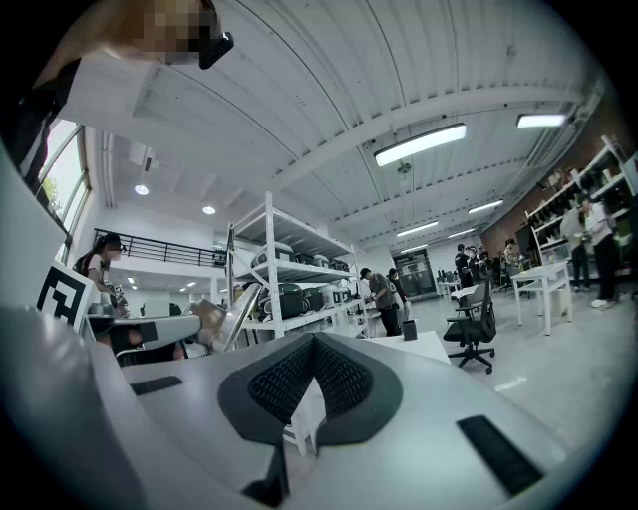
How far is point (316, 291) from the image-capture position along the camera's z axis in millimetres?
1544

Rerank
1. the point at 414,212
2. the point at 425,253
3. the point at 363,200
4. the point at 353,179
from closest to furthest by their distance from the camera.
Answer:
the point at 353,179 → the point at 363,200 → the point at 414,212 → the point at 425,253

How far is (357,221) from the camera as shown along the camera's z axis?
10.706ft

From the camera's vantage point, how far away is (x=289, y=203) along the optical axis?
7.586 ft

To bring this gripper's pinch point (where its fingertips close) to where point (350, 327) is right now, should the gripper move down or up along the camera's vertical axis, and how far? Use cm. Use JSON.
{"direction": "down", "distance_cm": 101.4}

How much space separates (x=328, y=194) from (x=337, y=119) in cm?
132.6

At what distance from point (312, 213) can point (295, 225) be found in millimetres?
1503

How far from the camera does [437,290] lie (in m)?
4.459

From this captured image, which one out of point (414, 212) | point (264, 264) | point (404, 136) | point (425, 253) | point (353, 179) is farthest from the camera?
point (425, 253)

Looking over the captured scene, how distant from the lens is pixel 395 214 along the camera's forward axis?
341.8 cm

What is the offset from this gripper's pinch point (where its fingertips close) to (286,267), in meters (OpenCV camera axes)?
(-0.207, 0.013, 0.937)

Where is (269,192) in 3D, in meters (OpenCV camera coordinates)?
(-0.368, -0.509, 1.087)

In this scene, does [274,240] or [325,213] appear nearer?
[274,240]

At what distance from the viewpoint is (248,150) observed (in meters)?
1.457

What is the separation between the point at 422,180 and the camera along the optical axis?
2.275 metres

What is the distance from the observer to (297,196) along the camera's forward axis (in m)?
2.455

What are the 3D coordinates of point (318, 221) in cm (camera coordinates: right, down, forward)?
(2.9, -71.4, 289.2)

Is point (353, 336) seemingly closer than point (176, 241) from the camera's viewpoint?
Yes

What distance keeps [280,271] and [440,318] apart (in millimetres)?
3851

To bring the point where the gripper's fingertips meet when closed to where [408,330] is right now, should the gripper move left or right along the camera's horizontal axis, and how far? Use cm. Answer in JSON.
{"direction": "right", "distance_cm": 60.1}

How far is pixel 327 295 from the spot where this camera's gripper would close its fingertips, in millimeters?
1607

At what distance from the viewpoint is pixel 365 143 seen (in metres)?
1.576

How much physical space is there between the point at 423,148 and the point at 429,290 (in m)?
4.692

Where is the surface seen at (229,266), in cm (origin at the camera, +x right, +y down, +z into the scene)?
(-76.3, 7.3, 121.0)

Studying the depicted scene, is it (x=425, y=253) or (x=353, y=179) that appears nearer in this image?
(x=353, y=179)

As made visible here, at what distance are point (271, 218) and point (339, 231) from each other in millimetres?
2788

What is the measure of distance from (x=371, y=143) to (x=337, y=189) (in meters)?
0.944
